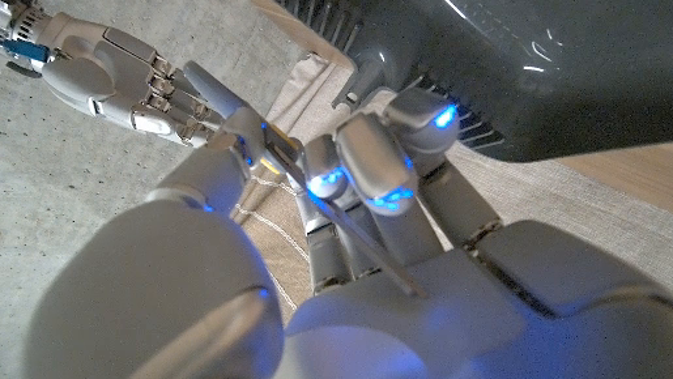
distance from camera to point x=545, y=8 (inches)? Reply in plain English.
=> From the viewpoint of this photo, point x=545, y=8 is 7.7 inches away.
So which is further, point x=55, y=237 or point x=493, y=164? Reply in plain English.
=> Of point x=55, y=237 and point x=493, y=164, the one farther from the camera is point x=55, y=237.
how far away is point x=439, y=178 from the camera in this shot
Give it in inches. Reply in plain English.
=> Measured from the camera, point x=439, y=178 is 3.9 inches away.
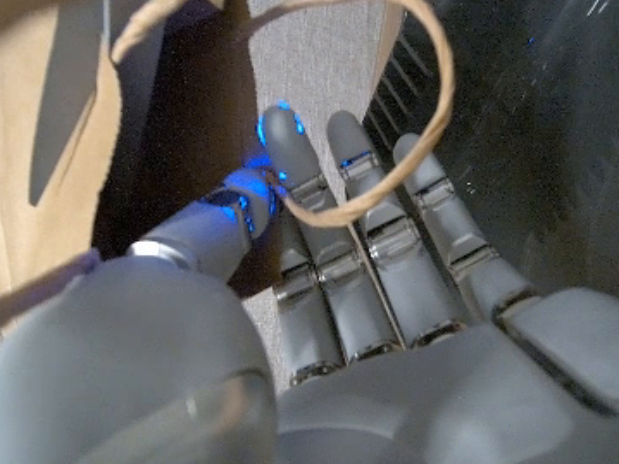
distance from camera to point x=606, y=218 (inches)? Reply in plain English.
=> From the viewpoint of this photo, point x=606, y=218 is 6.6 inches away.
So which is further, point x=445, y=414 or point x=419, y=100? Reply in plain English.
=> Of point x=445, y=414 and point x=419, y=100, the one farther from the camera is point x=419, y=100.
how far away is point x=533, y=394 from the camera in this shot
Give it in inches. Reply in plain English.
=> Measured from the camera, point x=533, y=394 is 2.3 inches away.
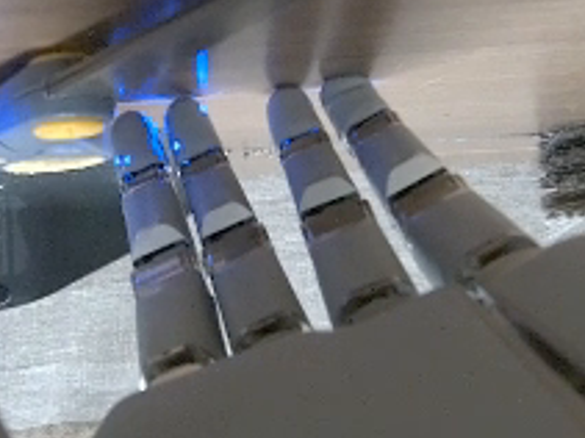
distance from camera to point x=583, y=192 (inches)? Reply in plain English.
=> From the viewpoint of this photo, point x=583, y=192 is 13.3 inches away.
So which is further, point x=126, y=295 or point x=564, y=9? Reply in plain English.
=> Of point x=126, y=295 and point x=564, y=9, the one farther from the camera is point x=126, y=295.
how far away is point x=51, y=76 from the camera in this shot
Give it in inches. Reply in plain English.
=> Measured from the camera, point x=51, y=76 is 4.7 inches away.
